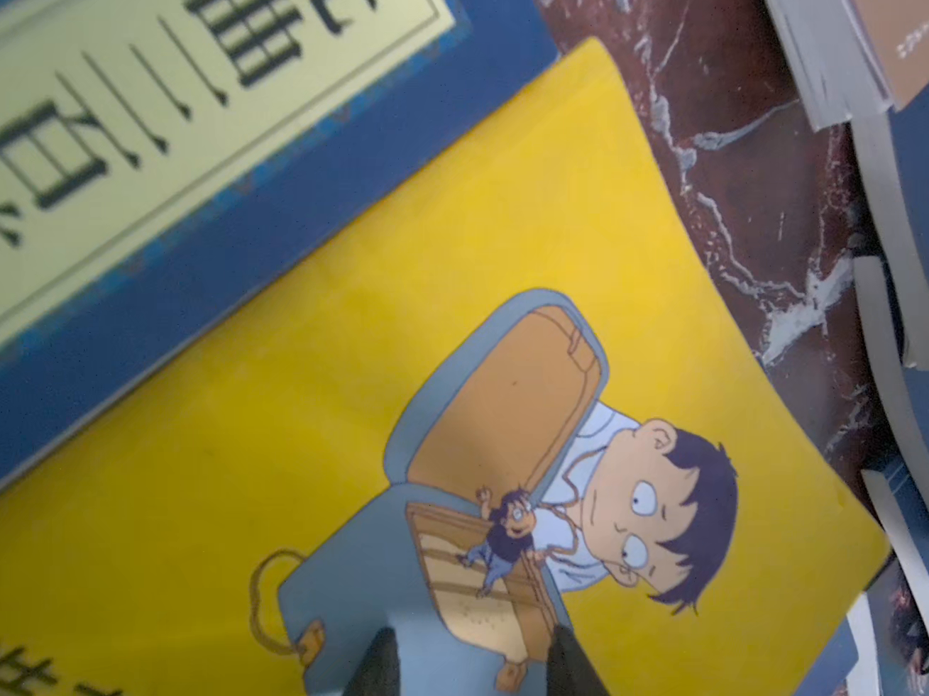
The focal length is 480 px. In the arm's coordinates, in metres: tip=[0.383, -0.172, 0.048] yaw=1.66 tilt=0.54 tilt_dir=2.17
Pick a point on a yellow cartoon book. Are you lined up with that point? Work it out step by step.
Yellow cartoon book: pixel (482, 441)
Spot straight below the gripper: (463, 630)
Error right in the image: about 0.007 m
Error up in the image: about 0.036 m
Image right, in the arm's axes = (cos(yaw), sin(yaw)) = (cos(1.66), sin(1.66)) = (-0.089, 0.996)
Image up, in the arm's axes = (-sin(yaw), cos(yaw)) = (-0.996, -0.089)
Move = error right * image right + error up * image up = 0.007 * (-0.089, 0.996) + 0.036 * (-0.996, -0.089) = (-0.036, 0.004) m
Goal = tip + move = (0.383, -0.172) + (-0.036, 0.004) = (0.347, -0.168) m
Distance to move = sqrt((-0.036)^2 + 0.004^2) = 0.036 m
Lined up (within 0.02 m)? 0.036 >= 0.02, so no
